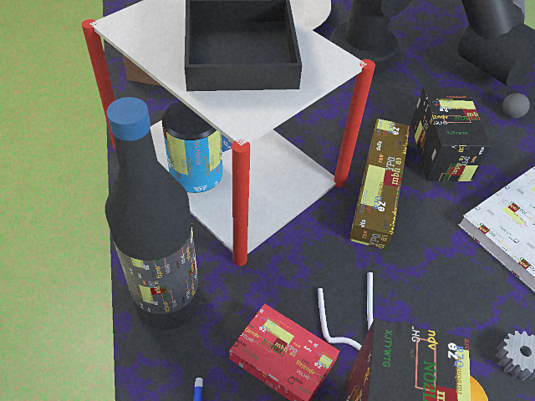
distance from the gear near column 517, row 355 to the bottle near column 150, row 223: 425mm
more remote of the box near column 380, row 185 and the bottle near column 150, row 223: the box
point column 162, row 291 z-depth: 544mm
